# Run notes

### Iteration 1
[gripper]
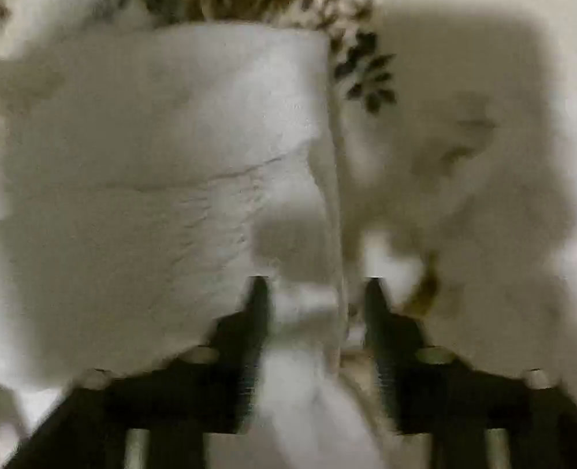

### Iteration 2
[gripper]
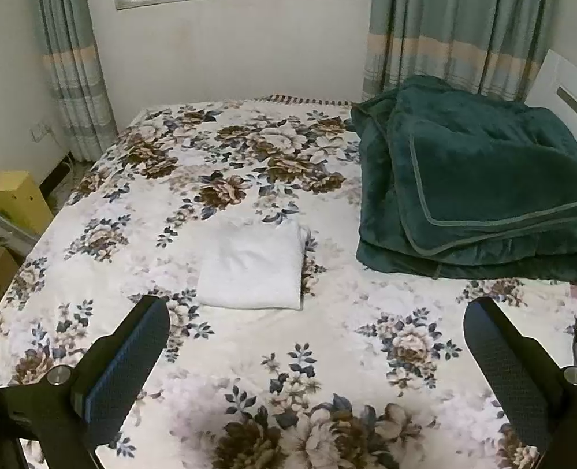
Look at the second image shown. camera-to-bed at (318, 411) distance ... 0.649 m
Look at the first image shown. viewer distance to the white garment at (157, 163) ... 0.119 m
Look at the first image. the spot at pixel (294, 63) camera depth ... 0.102 m
